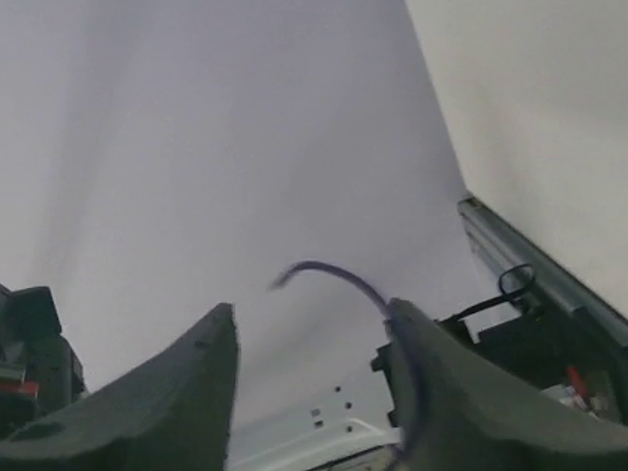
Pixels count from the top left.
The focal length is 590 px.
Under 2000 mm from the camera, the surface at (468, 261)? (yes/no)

yes

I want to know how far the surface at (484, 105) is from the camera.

The surface at (484, 105) sits about 487 mm away.

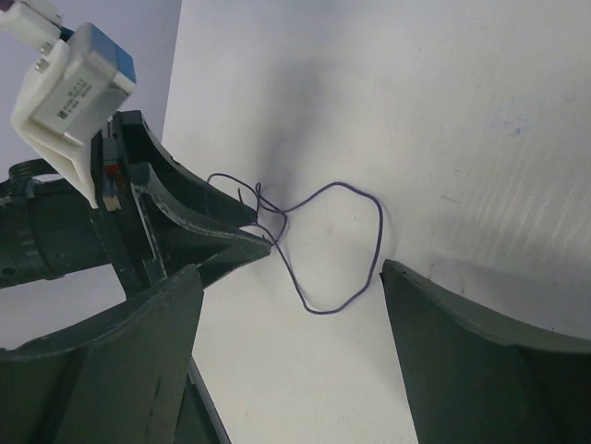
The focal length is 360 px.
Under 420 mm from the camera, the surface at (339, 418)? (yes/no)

yes

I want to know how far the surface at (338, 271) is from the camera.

The surface at (338, 271) sits about 219 mm away.

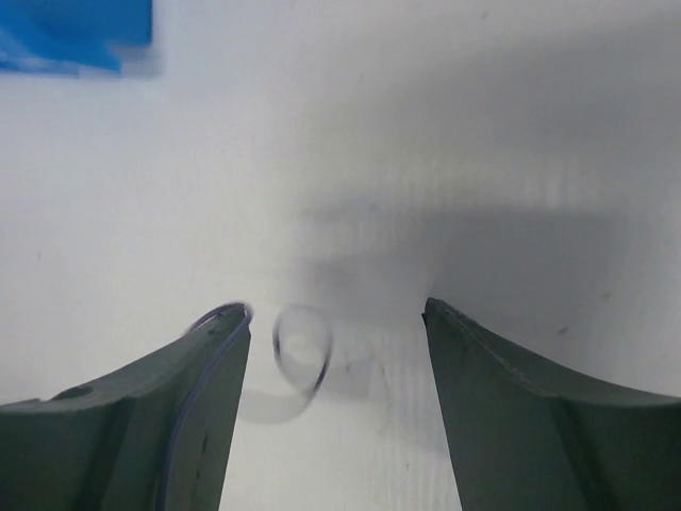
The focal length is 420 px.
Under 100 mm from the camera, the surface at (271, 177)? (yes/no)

no

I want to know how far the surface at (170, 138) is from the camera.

The surface at (170, 138) sits about 222 mm away.

